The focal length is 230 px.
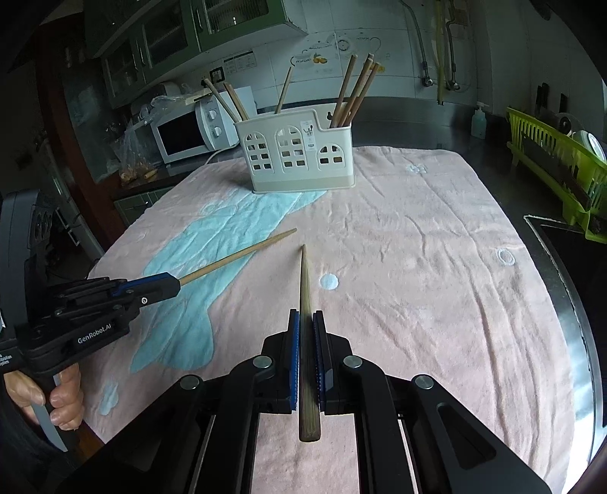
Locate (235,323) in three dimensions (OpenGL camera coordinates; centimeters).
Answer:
(-6.8, -6.5, -22.2)

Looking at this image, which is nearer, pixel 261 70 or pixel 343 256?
pixel 343 256

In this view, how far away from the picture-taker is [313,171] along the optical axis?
1.229 ft

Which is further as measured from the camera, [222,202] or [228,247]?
[222,202]

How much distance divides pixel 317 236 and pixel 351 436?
0.758 ft

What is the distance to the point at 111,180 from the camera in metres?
0.954

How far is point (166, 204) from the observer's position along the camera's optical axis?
50.3 centimetres

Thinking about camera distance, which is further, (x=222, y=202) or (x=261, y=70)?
(x=261, y=70)

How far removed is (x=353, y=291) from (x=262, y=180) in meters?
0.283

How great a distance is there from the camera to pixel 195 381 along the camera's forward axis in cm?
6.5

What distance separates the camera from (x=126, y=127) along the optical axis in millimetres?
906

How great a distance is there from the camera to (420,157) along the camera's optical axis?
0.458 meters

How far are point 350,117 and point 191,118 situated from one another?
31.59 inches

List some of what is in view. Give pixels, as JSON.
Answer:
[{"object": "sink", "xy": [569, 243]}]

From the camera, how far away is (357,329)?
0.639 ft

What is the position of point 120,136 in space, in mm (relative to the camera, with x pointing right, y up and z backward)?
(-1066, 715, -915)

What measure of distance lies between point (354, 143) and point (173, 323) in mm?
665

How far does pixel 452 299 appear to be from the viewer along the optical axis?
0.193 m
